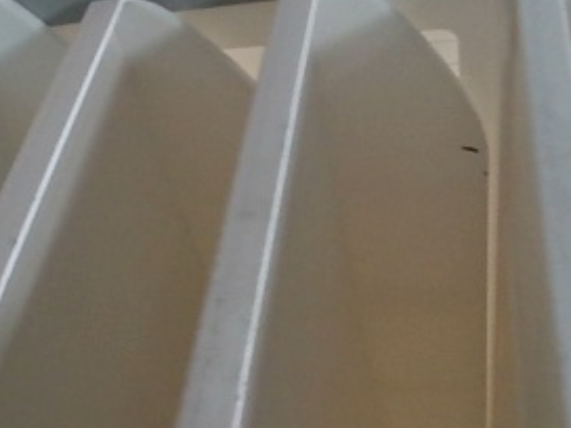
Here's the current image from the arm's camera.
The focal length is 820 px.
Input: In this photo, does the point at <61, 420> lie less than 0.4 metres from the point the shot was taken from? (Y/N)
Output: Y
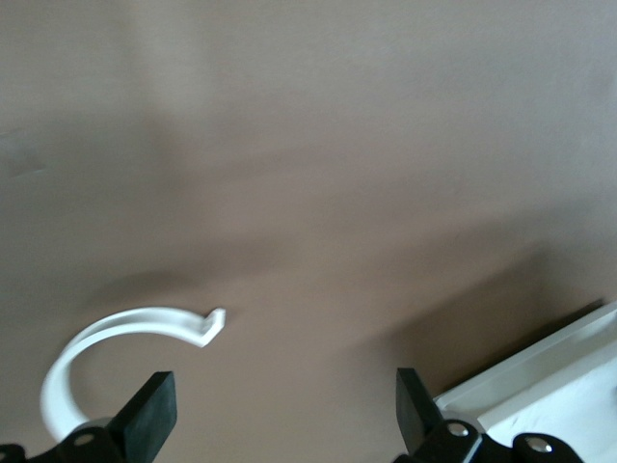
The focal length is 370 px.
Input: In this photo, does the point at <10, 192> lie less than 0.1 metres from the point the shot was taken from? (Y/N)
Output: N
